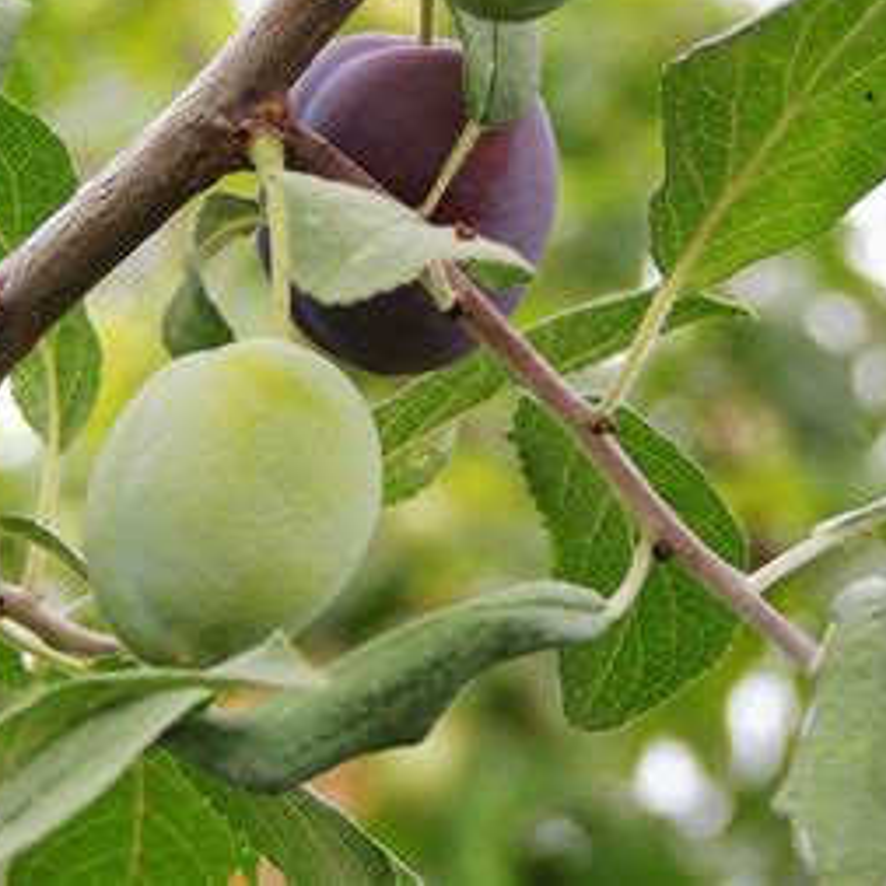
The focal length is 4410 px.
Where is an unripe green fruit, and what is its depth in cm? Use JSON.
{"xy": [232, 502], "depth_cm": 48.7}
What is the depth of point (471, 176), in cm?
58.2
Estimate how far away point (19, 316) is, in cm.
55.5
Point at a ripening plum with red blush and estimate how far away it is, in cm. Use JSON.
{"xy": [407, 159], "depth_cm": 58.1}
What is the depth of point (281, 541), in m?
0.487
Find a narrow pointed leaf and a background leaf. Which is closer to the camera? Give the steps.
Narrow pointed leaf: pixel (386, 688), depth ≈ 49.1 cm
Background leaf: pixel (492, 379), depth ≈ 61.3 cm
Compare the depths: 49.1 < 61.3
Closer to the camera: narrow pointed leaf
